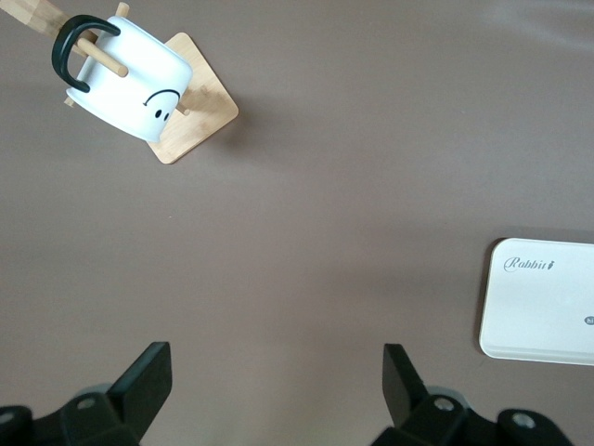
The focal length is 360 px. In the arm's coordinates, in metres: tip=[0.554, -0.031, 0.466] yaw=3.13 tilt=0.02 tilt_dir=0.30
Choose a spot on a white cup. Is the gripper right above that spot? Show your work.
White cup: pixel (136, 102)
Spot straight below the gripper: (299, 237)
Error right in the image ≈ -0.144 m
Error up in the image ≈ 0.164 m
Image right, in the arm's axes = (cos(yaw), sin(yaw)) = (cos(3.13), sin(3.13)) = (-1.000, 0.012)
Image up, in the arm's axes = (-sin(yaw), cos(yaw)) = (-0.012, -1.000)
Move = error right × image right + error up × image up = -0.144 × (-1.000, 0.012) + 0.164 × (-0.012, -1.000) = (0.142, -0.166) m
Goal = tip + move = (0.554, -0.031) + (0.142, -0.166) = (0.696, -0.197) m
Distance to move = √(0.142² + (-0.166)²) = 0.218 m
Lined up (within 0.02 m)? 0.218 ≥ 0.02, so no
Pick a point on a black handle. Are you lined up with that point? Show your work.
Black handle: pixel (79, 23)
Spot straight below the gripper: (299, 237)
Error right in the image ≈ -0.169 m
Error up in the image ≈ 0.218 m
Image right, in the arm's axes = (cos(yaw), sin(yaw)) = (cos(3.13), sin(3.13)) = (-1.000, 0.012)
Image up, in the arm's axes = (-sin(yaw), cos(yaw)) = (-0.012, -1.000)
Move = error right × image right + error up × image up = -0.169 × (-1.000, 0.012) + 0.218 × (-0.012, -1.000) = (0.166, -0.220) m
Goal = tip + move = (0.554, -0.031) + (0.166, -0.220) = (0.720, -0.251) m
Distance to move = √(0.166² + (-0.220)²) = 0.276 m
Lined up (within 0.02 m)? 0.276 ≥ 0.02, so no
